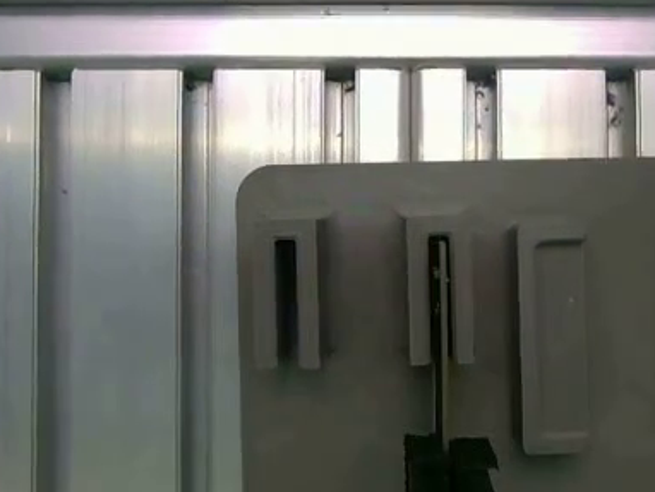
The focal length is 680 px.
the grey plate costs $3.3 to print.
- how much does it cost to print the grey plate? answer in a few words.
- $3.3
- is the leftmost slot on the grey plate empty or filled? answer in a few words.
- it looks empty
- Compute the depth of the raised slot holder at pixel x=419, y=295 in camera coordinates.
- 7 inches
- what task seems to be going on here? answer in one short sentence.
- a thin part seems to be getting put into or taken out of a slot on a grey plate.
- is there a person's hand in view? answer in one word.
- no
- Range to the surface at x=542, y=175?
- 7 inches
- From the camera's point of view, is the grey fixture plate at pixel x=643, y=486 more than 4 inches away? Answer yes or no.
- yes
